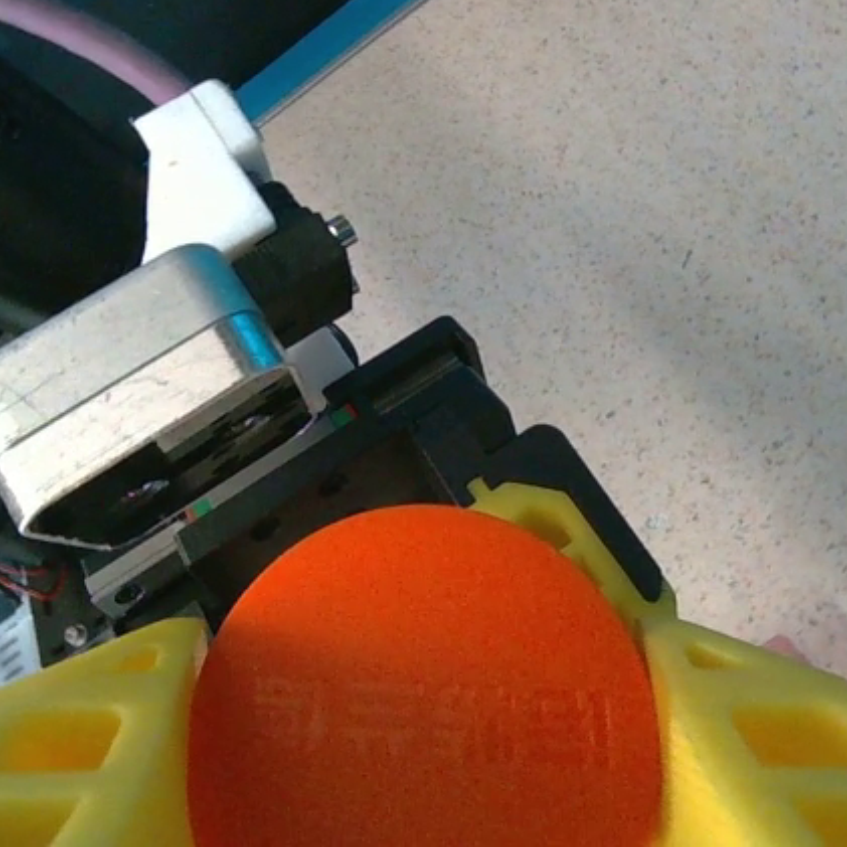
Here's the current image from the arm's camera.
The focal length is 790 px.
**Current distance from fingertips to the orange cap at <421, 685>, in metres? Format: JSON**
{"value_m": 0.011}

